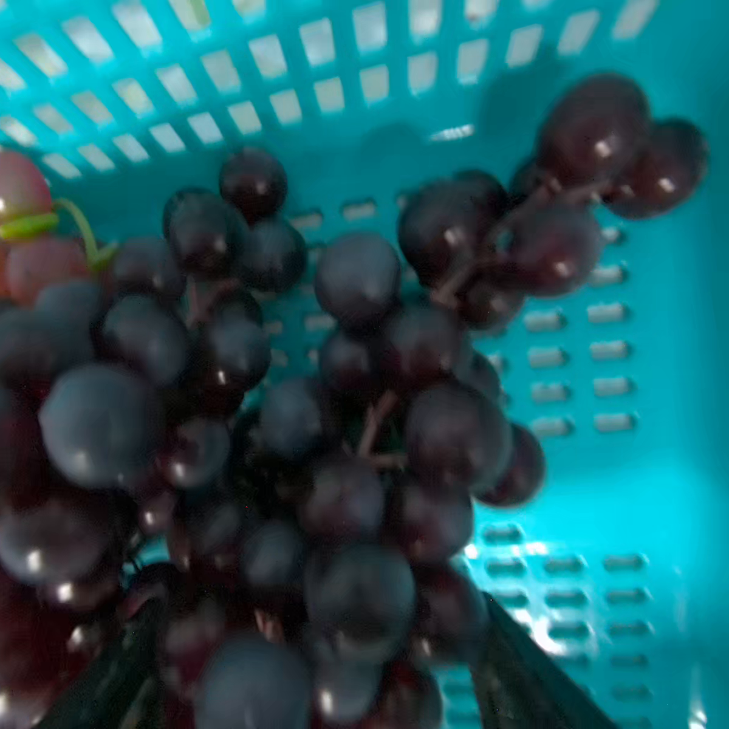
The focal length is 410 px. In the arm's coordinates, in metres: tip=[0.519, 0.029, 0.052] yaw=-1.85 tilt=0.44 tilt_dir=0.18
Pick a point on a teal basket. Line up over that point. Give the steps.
Teal basket: at (689, 568)
Going straight down, the gripper lands at: (308, 608)
Offset right in the picture ≈ 0.098 m
Offset up in the picture ≈ 0.001 m
Picture right, in the arm's axes = (cos(yaw), sin(yaw)) = (cos(-1.85), sin(-1.85)) = (-0.276, -0.961)
Picture up, in the arm's axes = (-sin(yaw), cos(yaw)) = (0.961, -0.276)
Move = offset right * picture right + offset up * picture up = 0.098 * (-0.276, -0.961) + 0.001 * (0.961, -0.276) = (-0.026, -0.094) m
Target = tip + move = (0.519, 0.029) + (-0.026, -0.094) = (0.493, -0.065) m
Length of the move = sqrt((-0.026)^2 + (-0.094)^2) = 0.098 m
Lined up before the move (within 0.02 m)? 0.098 >= 0.02, so no
